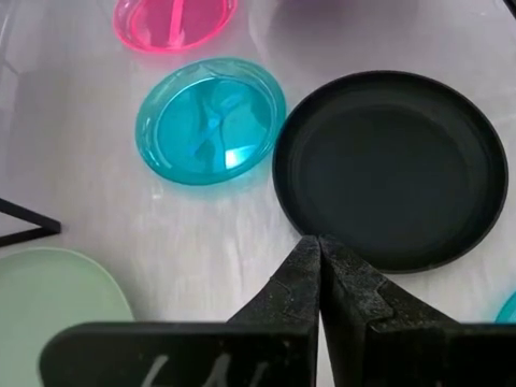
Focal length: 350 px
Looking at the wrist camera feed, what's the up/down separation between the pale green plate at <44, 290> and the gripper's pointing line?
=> Down by 12.7 cm.
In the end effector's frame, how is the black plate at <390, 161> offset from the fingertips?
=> Right by 8.3 cm, down by 2.3 cm and forward by 21.5 cm.
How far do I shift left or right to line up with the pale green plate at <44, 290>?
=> Left by 22.7 cm.
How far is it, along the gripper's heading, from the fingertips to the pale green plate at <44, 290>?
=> 16.3 cm.
